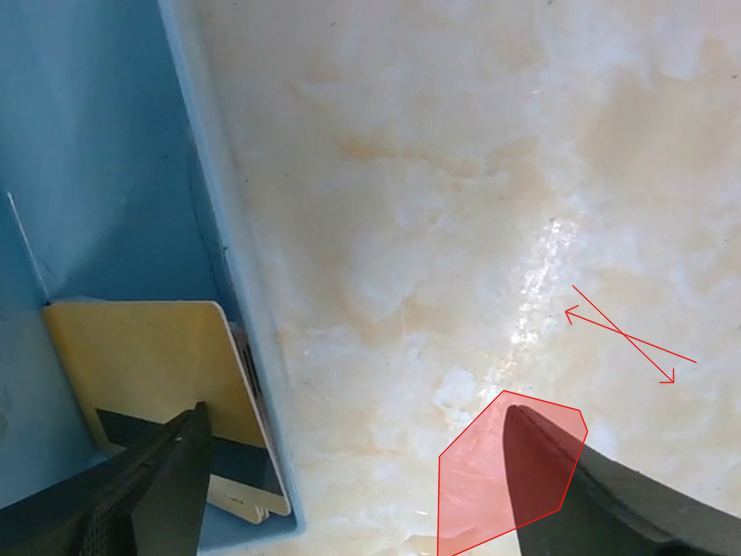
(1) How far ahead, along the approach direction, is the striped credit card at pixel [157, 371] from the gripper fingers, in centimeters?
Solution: 1.7 cm.
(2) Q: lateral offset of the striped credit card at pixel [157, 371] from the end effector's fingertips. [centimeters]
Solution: Left 5.3 cm.
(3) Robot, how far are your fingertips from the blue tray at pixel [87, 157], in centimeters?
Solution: 11.9 cm.
